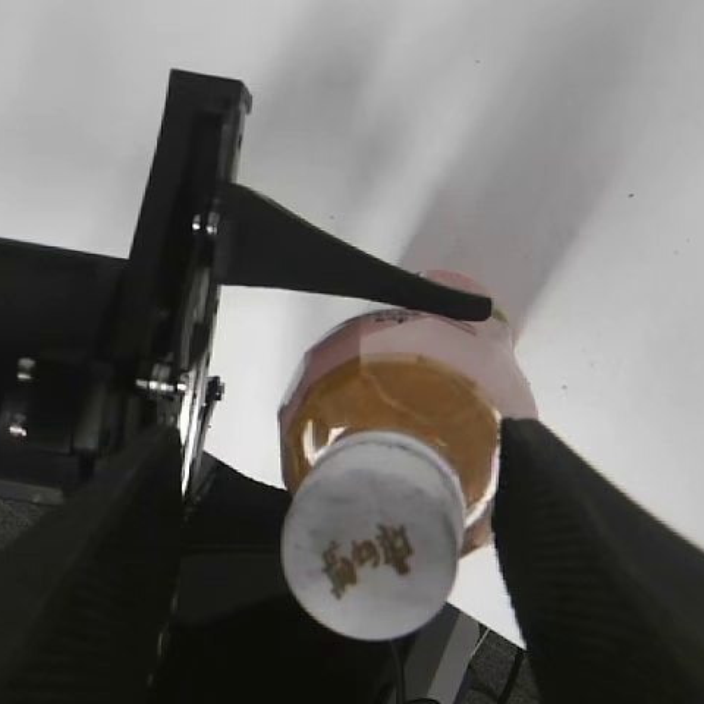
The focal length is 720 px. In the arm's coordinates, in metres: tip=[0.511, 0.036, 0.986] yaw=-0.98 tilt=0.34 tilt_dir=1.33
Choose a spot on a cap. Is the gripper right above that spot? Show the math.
Cap: at (376, 536)
Going straight down, the gripper lands at: (341, 476)
Error right in the image ≈ 0.006 m
Error up in the image ≈ -0.007 m
Image right, in the arm's axes = (cos(yaw), sin(yaw)) = (cos(-0.98), sin(-0.98)) = (0.557, -0.830)
Image up, in the arm's axes = (-sin(yaw), cos(yaw)) = (0.830, 0.557)
Move = error right × image right + error up × image up = 0.006 × (0.557, -0.830) + (-0.007) × (0.830, 0.557) = (-0.002, -0.009) m
Target = tip + move = (0.511, 0.036) + (-0.002, -0.009) = (0.509, 0.027) m
Length of the move = √((-0.002)² + (-0.009)²) = 0.009 m
Lined up (within 0.02 m)? 0.009 < 0.02, so yes
